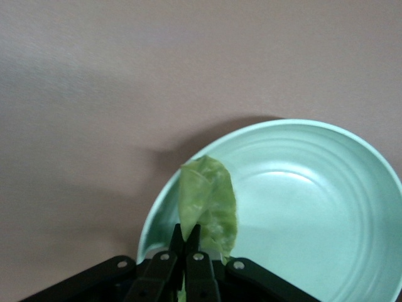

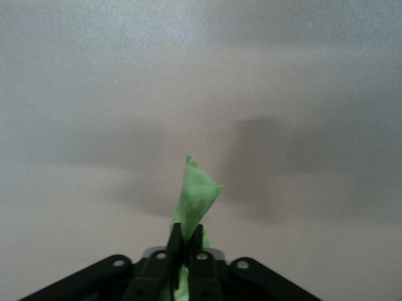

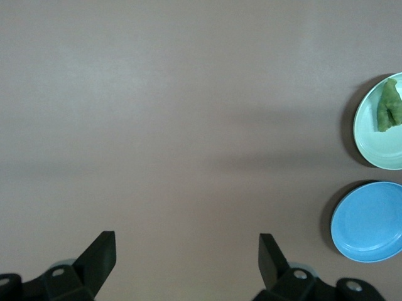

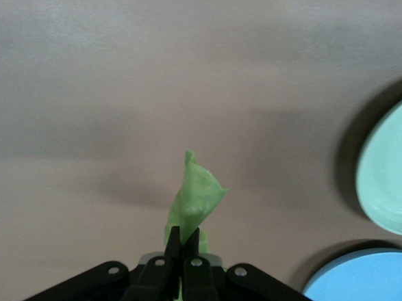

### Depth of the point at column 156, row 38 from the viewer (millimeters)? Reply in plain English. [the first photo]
I'd estimate 158 millimeters.

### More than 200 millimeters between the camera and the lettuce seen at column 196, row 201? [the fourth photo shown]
nope

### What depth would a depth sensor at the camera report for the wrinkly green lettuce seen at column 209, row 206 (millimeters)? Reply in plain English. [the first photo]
I'd say 146 millimeters.

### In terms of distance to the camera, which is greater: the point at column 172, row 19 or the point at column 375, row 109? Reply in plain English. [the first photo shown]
The point at column 375, row 109 sits farther back.

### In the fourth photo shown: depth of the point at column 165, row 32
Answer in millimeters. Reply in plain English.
256 millimeters, roughly.

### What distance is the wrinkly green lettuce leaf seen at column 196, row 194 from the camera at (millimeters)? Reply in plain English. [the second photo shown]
Approximately 135 millimeters.

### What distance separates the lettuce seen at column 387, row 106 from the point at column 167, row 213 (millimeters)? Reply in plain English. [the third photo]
Straight line: 502 millimeters.

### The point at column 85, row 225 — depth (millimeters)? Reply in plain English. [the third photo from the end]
308 millimeters from the camera.

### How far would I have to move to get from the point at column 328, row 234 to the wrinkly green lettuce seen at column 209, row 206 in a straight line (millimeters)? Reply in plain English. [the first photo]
approx 105 millimeters

